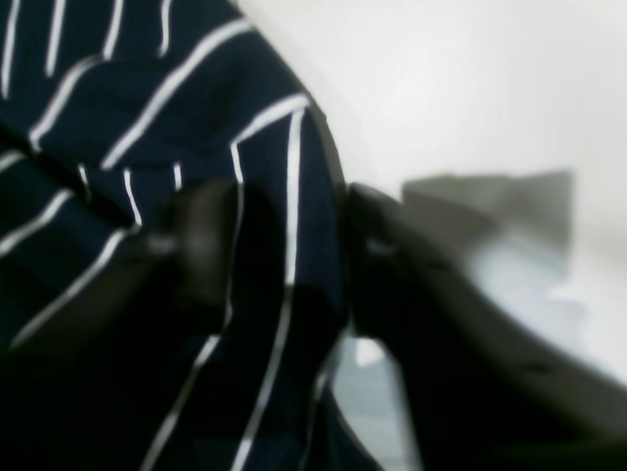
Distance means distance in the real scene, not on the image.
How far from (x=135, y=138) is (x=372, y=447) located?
0.140 metres

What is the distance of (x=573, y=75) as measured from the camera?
92 millimetres

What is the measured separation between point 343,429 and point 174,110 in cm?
12.4

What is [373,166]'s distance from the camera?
0.363 ft

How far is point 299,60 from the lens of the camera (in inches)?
4.27

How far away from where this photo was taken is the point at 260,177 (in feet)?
0.358

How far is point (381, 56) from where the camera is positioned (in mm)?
103

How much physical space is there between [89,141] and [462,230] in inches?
5.26

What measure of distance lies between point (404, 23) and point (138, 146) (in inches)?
3.68

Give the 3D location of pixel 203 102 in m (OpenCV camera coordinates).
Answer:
(-0.035, -0.042, 0.110)

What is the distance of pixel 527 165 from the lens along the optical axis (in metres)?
0.099

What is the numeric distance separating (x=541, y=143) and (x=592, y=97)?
14 mm

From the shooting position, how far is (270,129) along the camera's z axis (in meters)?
0.106

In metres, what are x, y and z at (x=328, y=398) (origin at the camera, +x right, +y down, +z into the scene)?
(0.005, 0.056, 0.123)

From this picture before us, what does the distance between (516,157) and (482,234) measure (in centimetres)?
2.2

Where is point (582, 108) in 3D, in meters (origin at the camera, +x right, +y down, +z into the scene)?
(0.065, -0.031, 0.093)

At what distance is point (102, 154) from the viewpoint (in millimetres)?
128

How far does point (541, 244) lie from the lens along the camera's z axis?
0.102 metres
